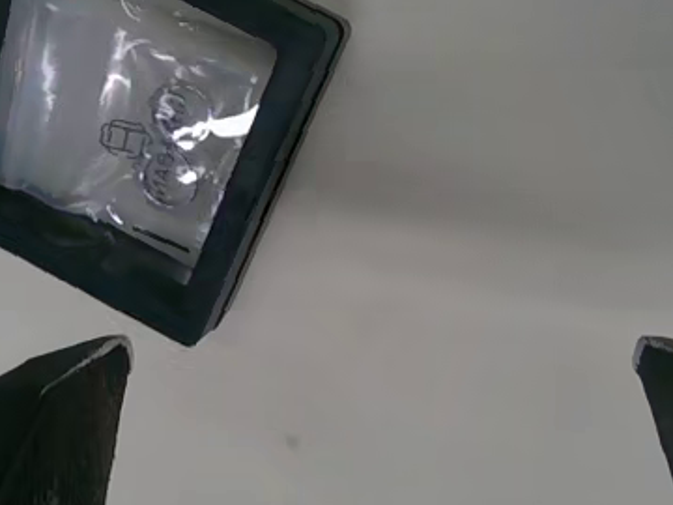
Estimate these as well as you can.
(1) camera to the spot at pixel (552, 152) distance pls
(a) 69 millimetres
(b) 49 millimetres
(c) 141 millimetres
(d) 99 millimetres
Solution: c
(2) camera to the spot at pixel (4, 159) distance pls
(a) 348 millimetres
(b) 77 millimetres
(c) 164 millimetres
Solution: c
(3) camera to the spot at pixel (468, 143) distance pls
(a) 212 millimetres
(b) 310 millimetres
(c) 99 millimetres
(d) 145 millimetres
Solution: d
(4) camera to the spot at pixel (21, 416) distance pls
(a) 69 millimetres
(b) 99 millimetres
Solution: a
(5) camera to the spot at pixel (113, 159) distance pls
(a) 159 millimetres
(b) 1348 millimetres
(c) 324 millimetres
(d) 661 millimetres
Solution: a
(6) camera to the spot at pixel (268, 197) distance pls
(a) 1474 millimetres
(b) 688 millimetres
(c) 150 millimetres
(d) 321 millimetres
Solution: c
